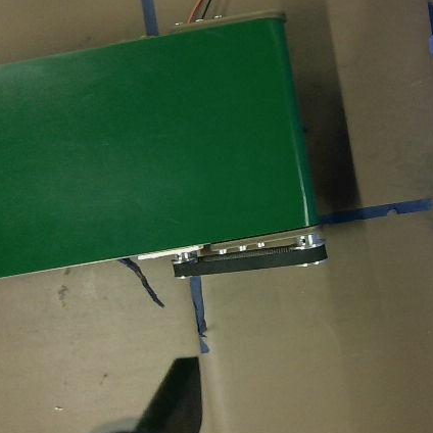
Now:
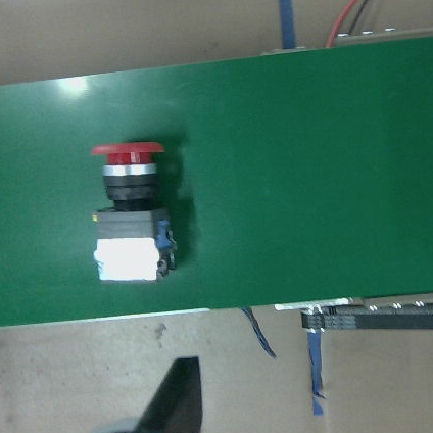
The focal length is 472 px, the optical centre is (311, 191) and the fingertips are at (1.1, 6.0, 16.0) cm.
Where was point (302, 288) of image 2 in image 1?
[161, 239]
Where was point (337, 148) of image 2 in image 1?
[183, 118]
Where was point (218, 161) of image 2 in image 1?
[89, 133]
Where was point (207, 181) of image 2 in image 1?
[82, 150]
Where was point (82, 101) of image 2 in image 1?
out of view
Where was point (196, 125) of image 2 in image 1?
[69, 103]
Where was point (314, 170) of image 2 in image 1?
[165, 137]
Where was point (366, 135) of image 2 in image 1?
[205, 105]
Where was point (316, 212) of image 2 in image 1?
[168, 174]
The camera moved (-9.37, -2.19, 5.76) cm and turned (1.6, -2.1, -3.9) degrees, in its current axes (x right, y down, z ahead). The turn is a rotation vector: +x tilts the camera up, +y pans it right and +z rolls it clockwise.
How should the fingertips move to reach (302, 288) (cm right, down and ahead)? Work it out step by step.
Match in image 1: (161, 239)
Lens distortion: small
Corrected for the turn = (161, 239) rotated by (-1.6, 2.1, 3.9) degrees = (176, 242)
Shift in x = 176 − 302 = -126 px
Pixels from centre = 176 − 311 = -135 px
Depth = (focal length × move right − pixels from centre × move ahead) ÷ shift = (472 × (-9.37) − (-135) × 5.76) ÷ (-126) = (-4422.64 − (-777.6)) ÷ (-126) = -3645.04 ÷ (-126) = 28.9 cm
Right of the camera = (x − centre x) × depth ÷ focal length = (302 − 311) × 28.9 ÷ 472 = -0.6 cm
Down from the camera = (y − centre y) × depth ÷ focal length = (288 − 191) × 28.9 ÷ 472 = 5.9 cm
Offset = (right, down, depth) − fingertips = (-0.6, 5.9, 28.9) − (1.1, 6.0, 16.0) = (-1.7, -0.1, 12.9) cm
Would the fingertips close on that exact spot? no
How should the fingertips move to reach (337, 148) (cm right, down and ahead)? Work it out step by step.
Match in image 1: (183, 118)
Lens distortion: small
Corrected for the turn = (183, 118) rotated by (-1.6, 2.1, 3.9) degrees = (207, 124)
Shift in x = 207 − 337 = -130 px
Pixels from centre = 207 − 311 = -104 px
Depth = (focal length × move right − pixels from centre × move ahead) ÷ shift = (472 × (-9.37) − (-104) × 5.76) ÷ (-130) = (-4422.64 − (-599.04)) ÷ (-130) = -3823.6 ÷ (-130) = 29.4 cm
Right of the camera = (x − centre x) × depth ÷ focal length = (337 − 311) × 29.4 ÷ 472 = 1.6 cm
Down from the camera = (y − centre y) × depth ÷ focal length = (148 − 191) × 29.4 ÷ 472 = -2.7 cm
Offset = (right, down, depth) − fingertips = (1.6, -2.7, 29.4) − (1.1, 6.0, 16.0) = (0.5, -8.7, 13.4) cm
Would the fingertips close on that exact spot? no
